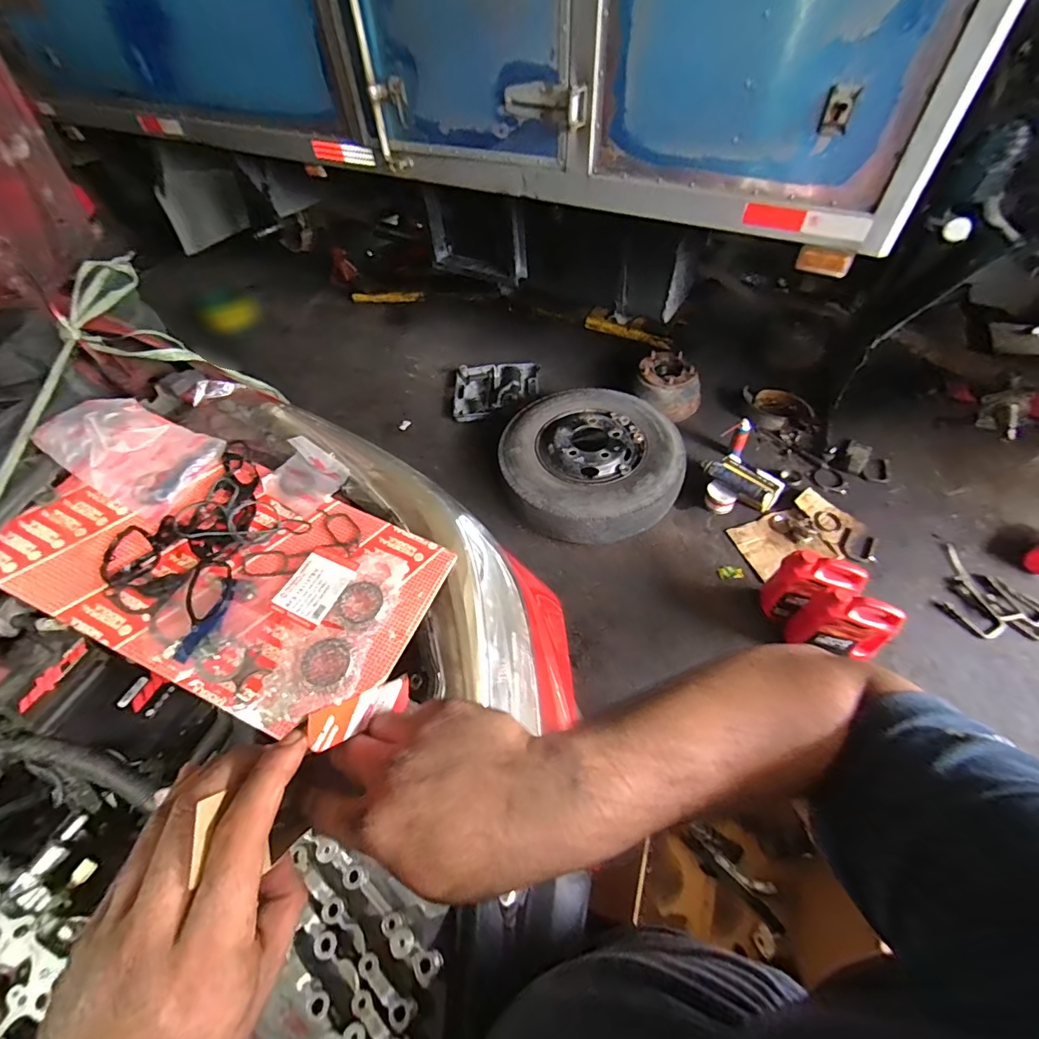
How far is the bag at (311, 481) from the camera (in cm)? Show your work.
Edges: (288, 440), (347, 480)
Real span ≈ 10.3 cm
Span in pixels = √((347 - 288)² + (480 - 440)²) = 71 px
Focal length ≈ 470 px
Depth = focal length × real span / span in pixels = 470 × 10.3 / 71 = 68.2 cm
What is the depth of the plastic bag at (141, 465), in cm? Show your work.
Edges: (49, 420), (193, 487)
Real span ≈ 21.9 cm
Span in pixels = √((193 - 49)² + (487 - 420)²) = 159 px
Depth = focal length × real span / span in pixels = 470 × 21.9 / 159 = 64.7 cm
